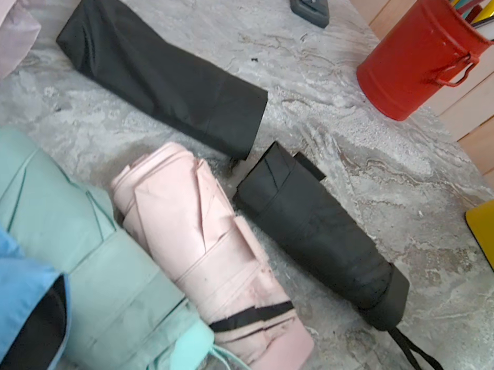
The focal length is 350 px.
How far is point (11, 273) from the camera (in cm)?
13.2
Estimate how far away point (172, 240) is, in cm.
20.1
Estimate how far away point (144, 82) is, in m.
0.263
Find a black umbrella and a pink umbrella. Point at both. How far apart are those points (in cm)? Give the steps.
Black umbrella: at (166, 80), depth ≈ 26.6 cm
Pink umbrella: at (183, 222), depth ≈ 20.1 cm
Offset across the image ≈ 10.4 cm
Depth offset = 26.6 - 20.1 = 6.5 cm
Distance = √(offset across the image² + depth offset²) = √(10.4² + 6.5²) = 12.3 cm
